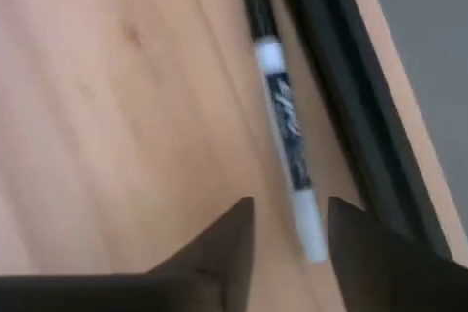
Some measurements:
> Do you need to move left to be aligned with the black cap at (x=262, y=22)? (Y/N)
Y
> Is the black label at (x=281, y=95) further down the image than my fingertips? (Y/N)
N
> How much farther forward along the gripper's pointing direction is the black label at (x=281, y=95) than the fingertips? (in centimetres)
3
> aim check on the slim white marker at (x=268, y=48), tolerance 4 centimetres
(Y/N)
N
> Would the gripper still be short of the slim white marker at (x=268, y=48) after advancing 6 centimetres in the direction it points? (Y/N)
N
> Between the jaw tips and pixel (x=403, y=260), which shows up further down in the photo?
pixel (x=403, y=260)
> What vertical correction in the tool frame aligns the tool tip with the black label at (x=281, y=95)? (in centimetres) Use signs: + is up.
4
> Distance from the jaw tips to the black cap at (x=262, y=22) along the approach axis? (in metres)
0.04
